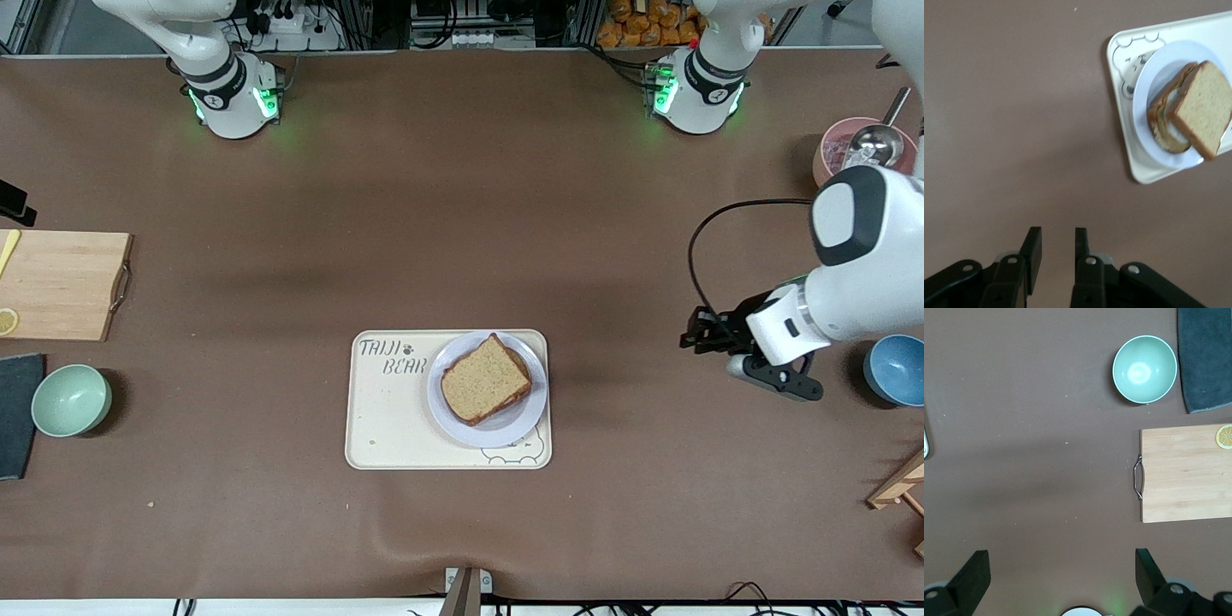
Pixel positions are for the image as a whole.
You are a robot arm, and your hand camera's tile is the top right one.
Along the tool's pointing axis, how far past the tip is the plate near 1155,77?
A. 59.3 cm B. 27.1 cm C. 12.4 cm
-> B
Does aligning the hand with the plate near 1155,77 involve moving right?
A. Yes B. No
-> A
